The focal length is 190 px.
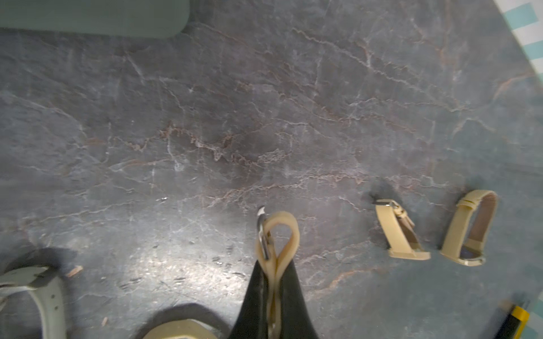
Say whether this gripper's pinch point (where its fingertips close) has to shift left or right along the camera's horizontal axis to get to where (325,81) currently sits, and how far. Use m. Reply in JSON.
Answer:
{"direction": "right", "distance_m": 0.040}

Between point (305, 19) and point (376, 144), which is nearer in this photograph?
point (305, 19)

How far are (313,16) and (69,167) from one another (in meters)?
0.176

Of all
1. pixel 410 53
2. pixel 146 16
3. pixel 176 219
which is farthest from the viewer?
pixel 410 53

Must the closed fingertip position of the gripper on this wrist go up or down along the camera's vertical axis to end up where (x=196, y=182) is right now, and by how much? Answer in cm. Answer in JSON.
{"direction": "up", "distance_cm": 3.9}

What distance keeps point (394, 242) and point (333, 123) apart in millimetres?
121

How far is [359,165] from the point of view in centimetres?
17.2

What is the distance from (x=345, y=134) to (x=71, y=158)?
18.4 centimetres

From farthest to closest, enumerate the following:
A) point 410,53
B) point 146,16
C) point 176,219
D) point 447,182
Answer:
point 447,182 > point 410,53 > point 176,219 > point 146,16

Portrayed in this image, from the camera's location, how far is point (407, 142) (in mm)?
185

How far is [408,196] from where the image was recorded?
20.0 cm

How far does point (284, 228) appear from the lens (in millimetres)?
159

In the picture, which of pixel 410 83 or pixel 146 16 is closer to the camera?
pixel 146 16

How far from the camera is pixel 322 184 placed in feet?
0.533

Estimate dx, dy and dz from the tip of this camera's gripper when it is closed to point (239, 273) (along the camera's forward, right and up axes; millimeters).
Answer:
(58, -28, -32)

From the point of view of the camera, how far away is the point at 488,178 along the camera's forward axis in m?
0.243

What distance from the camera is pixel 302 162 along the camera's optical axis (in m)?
0.152

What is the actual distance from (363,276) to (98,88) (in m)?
0.262

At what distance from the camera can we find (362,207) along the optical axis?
0.182 m

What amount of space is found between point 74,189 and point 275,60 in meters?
0.143

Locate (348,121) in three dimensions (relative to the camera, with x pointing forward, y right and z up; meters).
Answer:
(0.159, 0.063, 0.034)

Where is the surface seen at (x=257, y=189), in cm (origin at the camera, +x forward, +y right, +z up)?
(14.5, -1.2, -1.8)

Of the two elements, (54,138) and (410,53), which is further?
(410,53)

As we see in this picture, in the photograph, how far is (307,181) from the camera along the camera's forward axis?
157 millimetres

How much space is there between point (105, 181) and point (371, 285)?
10.05 inches

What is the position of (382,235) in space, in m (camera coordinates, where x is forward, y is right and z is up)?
(0.198, 0.114, -0.070)

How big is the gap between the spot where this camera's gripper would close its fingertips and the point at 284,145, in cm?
8.1
